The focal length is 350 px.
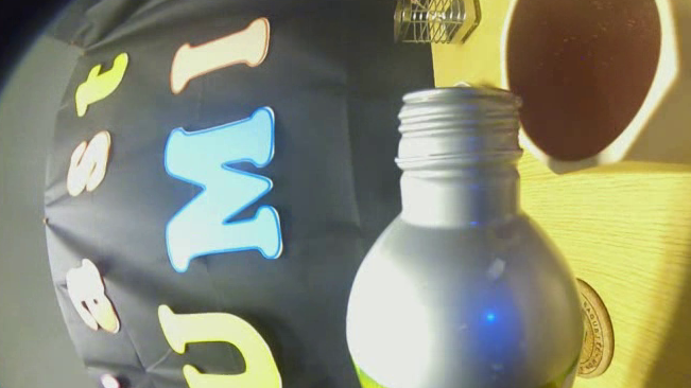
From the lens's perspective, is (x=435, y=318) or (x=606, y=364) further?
(x=606, y=364)

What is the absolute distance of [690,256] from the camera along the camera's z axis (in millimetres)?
126

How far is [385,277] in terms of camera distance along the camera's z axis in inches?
3.11

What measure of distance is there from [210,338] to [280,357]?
18.0 cm

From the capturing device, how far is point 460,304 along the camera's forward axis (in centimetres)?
6.6

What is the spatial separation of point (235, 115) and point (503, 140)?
0.760m

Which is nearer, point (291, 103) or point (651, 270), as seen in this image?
point (651, 270)

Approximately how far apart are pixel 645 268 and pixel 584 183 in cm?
9.5

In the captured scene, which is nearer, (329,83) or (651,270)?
(651,270)

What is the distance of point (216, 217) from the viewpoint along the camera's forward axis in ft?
2.384

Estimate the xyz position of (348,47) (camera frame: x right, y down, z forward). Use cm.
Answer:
(-2.3, -37.8, 72.6)

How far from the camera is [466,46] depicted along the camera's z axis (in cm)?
45.2

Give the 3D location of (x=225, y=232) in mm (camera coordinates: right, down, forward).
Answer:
(-263, 79, 720)

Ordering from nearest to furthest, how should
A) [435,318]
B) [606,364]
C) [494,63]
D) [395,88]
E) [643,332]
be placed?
[435,318], [643,332], [606,364], [494,63], [395,88]

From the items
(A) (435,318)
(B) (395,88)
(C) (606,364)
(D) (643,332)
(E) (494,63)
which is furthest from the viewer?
(B) (395,88)

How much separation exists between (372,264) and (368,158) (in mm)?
618

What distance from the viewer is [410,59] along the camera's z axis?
2.314ft

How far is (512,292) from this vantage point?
0.212 ft

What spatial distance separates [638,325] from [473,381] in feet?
0.702

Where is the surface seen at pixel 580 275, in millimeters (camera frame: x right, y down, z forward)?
(196, 75, 237)

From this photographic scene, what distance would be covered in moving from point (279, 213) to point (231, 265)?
165mm

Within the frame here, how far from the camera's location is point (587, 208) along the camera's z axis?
22.7cm

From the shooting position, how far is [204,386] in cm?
70.8
